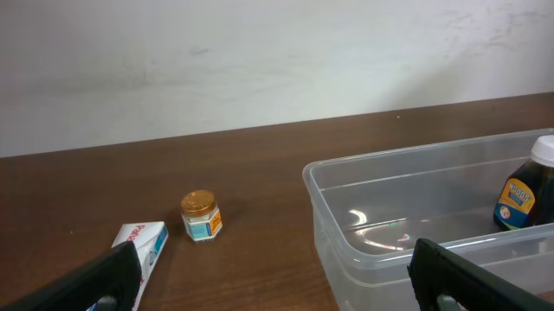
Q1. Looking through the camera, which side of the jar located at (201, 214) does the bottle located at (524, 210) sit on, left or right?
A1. right

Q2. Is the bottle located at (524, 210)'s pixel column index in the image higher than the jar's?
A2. yes

